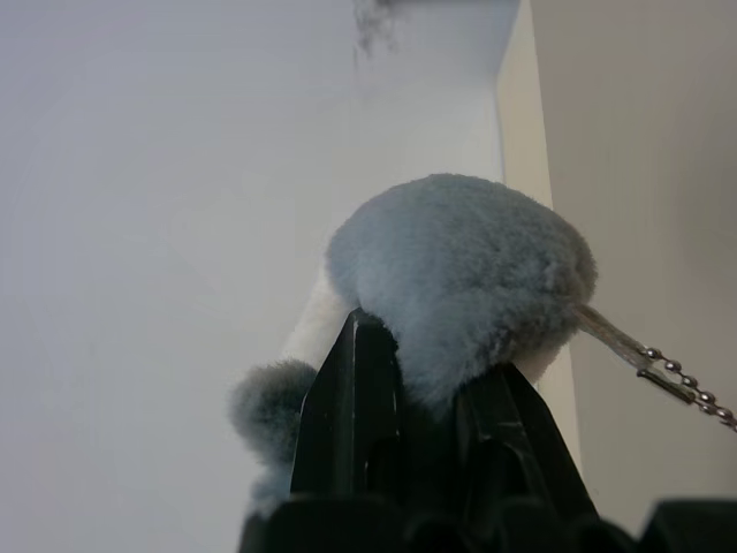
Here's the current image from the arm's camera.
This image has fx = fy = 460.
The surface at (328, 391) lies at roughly 7 centimetres from the camera.
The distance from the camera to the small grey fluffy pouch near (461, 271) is 7 centimetres.
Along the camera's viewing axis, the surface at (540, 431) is 7 centimetres out.
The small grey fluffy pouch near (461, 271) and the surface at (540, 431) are 3 centimetres apart.
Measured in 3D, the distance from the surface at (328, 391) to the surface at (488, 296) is 3 centimetres.
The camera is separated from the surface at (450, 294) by 7 centimetres.
